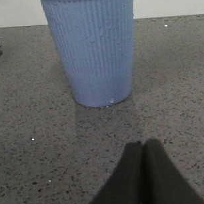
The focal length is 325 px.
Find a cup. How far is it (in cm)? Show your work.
Location: (93, 40)
Edge pixels: (54, 40), (133, 40)
Size in pixels = 133 - 54 = 79 px
True size: about 6.7 cm
Depth = focal length * true size / size in pixels = 325 * 6.7 / 79 = 27.6 cm
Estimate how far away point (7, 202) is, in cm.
20.7
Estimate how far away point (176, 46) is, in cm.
43.2
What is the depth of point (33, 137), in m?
0.268
